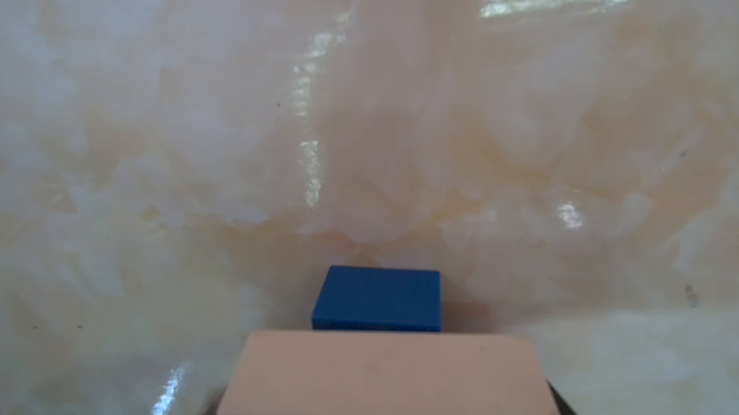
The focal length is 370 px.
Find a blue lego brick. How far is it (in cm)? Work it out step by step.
Location: (367, 299)
Edges: (318, 297), (440, 299)
Span in pixels = √((440 - 318)² + (299 - 297)²) = 122 px
True span ≈ 3.1 cm
Distance from the camera = focal length × true span / span in pixels = 370 × 3.1 / 122 = 9.4 cm
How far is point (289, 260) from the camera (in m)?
0.109
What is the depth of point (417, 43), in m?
0.082
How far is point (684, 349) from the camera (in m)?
0.105
